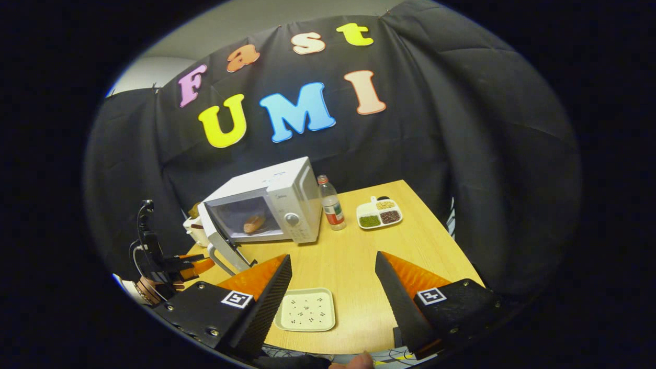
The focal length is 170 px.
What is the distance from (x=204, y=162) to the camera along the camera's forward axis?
786 mm

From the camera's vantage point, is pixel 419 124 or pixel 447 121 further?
pixel 419 124

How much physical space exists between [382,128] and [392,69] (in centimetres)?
39.2

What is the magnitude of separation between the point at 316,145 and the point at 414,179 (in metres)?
0.538

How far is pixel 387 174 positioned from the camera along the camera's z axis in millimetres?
800

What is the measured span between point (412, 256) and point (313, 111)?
76.1 centimetres

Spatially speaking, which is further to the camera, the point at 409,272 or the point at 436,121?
the point at 436,121

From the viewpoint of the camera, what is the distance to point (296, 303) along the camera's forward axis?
0.317 metres

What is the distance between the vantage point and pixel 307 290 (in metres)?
0.351

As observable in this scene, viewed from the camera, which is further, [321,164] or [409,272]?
[321,164]

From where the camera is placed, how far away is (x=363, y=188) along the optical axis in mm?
812

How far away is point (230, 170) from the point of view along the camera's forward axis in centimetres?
81.2

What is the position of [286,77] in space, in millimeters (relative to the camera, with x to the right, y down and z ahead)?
(-206, -602, 648)

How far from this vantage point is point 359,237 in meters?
0.510

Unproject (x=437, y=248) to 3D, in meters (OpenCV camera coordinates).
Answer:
(0.303, 0.200, 0.356)

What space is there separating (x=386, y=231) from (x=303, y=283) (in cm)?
31.4

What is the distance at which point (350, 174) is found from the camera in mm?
815

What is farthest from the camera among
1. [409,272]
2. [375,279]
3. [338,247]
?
[338,247]

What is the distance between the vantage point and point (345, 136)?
0.751 meters

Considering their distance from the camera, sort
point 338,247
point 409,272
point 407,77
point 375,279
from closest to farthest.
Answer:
point 409,272 < point 375,279 < point 338,247 < point 407,77

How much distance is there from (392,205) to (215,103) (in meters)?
1.067

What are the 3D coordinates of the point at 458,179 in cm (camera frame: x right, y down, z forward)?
(57.8, -2.9, 57.1)

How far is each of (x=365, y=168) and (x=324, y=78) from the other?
554 millimetres
